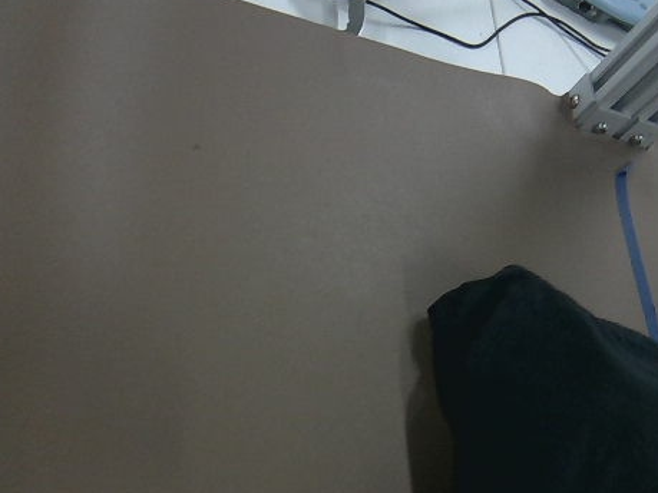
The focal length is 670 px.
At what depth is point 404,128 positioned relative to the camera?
0.398 meters

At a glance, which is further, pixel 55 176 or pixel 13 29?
pixel 13 29

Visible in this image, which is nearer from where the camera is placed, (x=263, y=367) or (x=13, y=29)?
(x=263, y=367)

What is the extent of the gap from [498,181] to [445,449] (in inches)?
6.88

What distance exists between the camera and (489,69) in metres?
0.635

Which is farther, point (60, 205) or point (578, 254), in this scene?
point (578, 254)

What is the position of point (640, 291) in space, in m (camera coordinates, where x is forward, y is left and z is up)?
(0.401, -0.191, -0.028)

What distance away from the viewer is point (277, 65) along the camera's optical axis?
1.268ft

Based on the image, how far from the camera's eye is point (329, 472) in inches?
10.96

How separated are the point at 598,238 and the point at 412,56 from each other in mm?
165

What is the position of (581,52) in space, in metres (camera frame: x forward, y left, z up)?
(0.705, -0.266, 0.205)

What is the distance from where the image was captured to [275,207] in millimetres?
337

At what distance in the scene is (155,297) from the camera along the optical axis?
0.291m

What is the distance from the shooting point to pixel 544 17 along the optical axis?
712 millimetres

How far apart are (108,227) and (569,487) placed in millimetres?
236

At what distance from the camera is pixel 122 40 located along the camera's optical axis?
0.355 m

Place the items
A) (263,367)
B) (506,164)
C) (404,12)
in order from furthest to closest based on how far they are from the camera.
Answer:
(404,12)
(506,164)
(263,367)

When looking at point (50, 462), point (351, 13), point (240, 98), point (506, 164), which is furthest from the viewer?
point (351, 13)

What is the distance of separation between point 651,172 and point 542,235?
0.130 metres

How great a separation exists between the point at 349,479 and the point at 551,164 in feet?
0.830

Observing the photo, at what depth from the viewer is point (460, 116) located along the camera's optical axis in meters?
0.421

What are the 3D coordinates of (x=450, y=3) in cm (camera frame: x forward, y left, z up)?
(66.3, -12.0, 23.8)

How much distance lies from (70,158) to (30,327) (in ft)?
0.276
